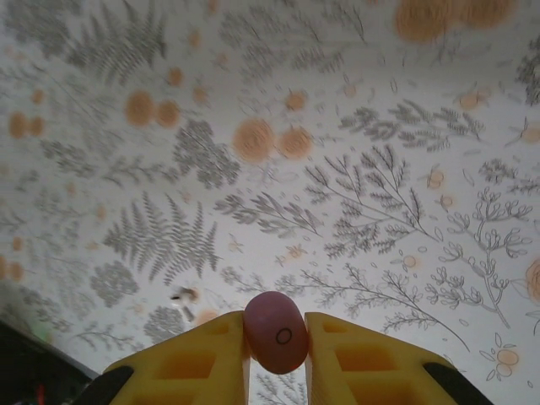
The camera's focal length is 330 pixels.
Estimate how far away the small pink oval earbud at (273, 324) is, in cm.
8.0
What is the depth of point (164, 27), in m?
0.35
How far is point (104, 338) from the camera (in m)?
0.39
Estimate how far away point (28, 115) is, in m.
0.44
